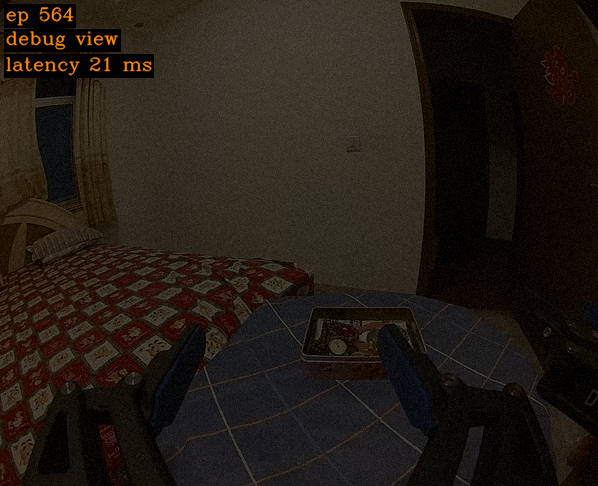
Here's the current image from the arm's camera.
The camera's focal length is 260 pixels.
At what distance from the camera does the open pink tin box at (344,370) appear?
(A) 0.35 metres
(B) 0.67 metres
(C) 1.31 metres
(A) 0.35 metres

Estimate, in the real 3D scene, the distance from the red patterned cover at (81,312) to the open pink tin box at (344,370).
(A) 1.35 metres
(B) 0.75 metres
(B) 0.75 metres

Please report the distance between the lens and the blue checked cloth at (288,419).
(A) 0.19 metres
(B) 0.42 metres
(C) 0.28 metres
(C) 0.28 metres

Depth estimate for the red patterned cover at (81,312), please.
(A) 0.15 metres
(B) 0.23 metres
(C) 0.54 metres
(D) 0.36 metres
(C) 0.54 metres

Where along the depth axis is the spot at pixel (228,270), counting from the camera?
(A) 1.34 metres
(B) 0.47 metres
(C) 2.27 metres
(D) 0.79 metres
(D) 0.79 metres

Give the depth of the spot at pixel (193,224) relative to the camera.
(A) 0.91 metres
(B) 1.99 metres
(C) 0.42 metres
(B) 1.99 metres

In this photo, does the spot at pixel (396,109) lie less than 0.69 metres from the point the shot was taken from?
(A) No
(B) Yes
(A) No

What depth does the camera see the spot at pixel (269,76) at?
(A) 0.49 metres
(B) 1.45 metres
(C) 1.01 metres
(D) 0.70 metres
(B) 1.45 metres

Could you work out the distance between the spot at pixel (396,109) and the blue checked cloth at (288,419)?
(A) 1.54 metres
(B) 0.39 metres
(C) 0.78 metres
(A) 1.54 metres

